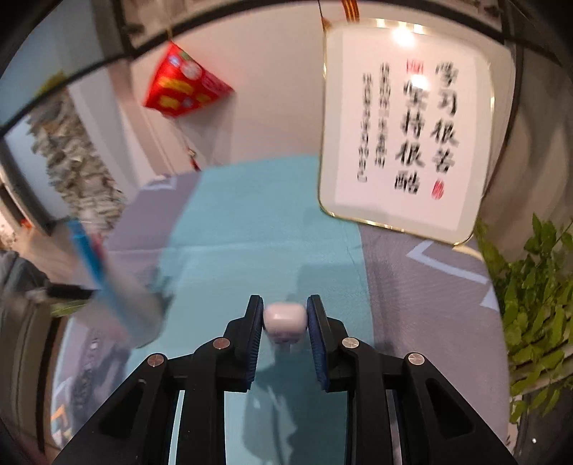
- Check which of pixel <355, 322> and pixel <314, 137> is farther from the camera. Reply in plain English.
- Pixel <314, 137>, I'd say.
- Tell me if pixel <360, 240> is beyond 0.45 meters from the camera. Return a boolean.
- false
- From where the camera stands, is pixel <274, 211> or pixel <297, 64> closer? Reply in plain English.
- Pixel <274, 211> sits closer.
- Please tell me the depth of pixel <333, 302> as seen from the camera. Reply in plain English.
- Maybe 0.193 meters.
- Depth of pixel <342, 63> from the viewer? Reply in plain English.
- Maybe 0.170 meters.
